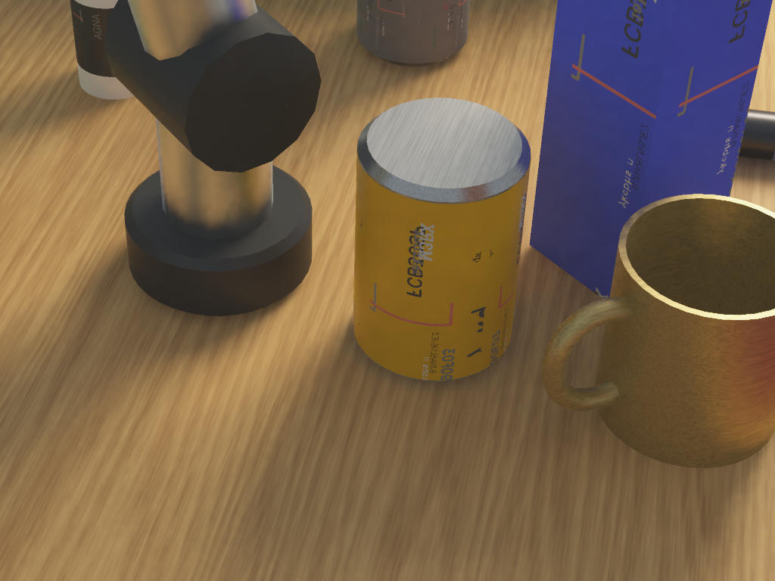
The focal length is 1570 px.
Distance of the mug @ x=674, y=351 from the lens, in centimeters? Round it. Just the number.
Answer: 64
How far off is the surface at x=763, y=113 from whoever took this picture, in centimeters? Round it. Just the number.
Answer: 84
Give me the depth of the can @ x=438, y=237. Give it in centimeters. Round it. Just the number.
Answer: 65
